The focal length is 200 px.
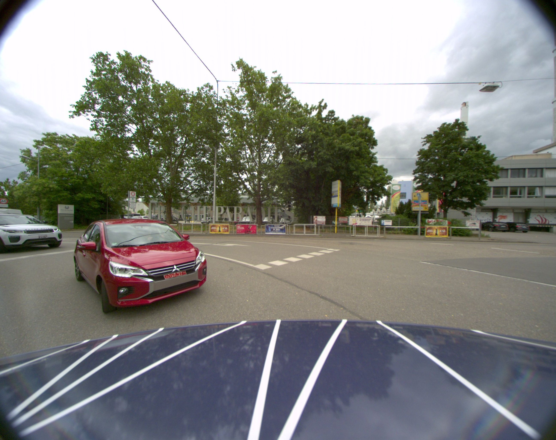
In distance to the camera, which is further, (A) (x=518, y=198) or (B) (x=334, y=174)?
(A) (x=518, y=198)

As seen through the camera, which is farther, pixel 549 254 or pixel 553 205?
pixel 553 205

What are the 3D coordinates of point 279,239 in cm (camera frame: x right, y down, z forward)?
(1, 132, 1468)

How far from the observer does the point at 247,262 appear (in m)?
7.04

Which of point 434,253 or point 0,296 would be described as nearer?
point 0,296

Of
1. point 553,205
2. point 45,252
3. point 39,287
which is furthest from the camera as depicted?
point 553,205

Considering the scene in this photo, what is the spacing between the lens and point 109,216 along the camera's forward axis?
30.7 metres

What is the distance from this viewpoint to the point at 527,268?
6529 millimetres

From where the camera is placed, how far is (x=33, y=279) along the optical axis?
516cm

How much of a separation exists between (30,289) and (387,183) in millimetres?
21363

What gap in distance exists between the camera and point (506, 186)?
34.7 m

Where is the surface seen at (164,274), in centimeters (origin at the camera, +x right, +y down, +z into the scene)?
(-189, 87, 323)

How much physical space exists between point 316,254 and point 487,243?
15.3 m

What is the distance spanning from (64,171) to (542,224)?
76217mm

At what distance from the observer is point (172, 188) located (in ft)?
75.3

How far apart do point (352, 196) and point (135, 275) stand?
25.7 meters

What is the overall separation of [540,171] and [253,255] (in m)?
54.2

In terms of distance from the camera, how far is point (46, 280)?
5075mm

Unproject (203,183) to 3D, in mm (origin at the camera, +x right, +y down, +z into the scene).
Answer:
(-12211, -6220, 31551)

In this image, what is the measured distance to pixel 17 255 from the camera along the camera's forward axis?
828 centimetres

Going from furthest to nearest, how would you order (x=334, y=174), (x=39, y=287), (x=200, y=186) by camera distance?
(x=200, y=186) → (x=334, y=174) → (x=39, y=287)

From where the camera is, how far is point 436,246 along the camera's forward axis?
11394 millimetres

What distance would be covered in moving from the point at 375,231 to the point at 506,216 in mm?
37844
